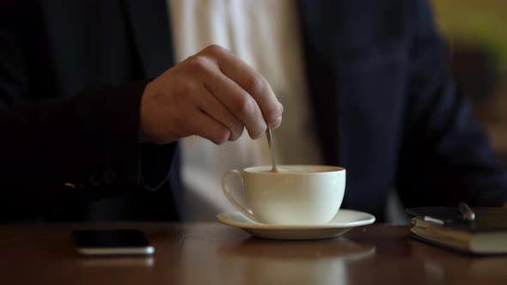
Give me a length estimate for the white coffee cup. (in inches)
Estimated 4.6 in.
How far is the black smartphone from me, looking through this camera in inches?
37.0 in.
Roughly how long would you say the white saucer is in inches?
That's around 5.9 in.
